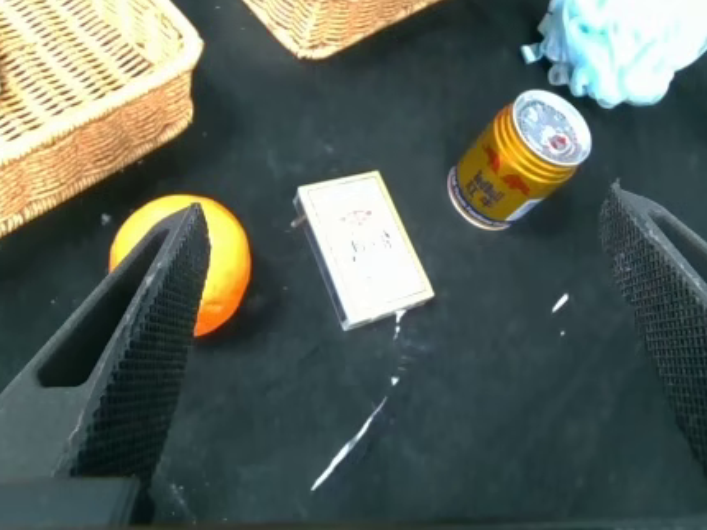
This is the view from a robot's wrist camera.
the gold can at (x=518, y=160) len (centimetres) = 10.7
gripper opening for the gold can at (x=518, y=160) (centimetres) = 6.1
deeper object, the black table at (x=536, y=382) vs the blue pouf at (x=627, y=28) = blue pouf
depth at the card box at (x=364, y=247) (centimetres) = 34.7
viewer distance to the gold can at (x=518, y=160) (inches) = 13.6
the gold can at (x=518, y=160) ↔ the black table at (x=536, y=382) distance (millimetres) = 151
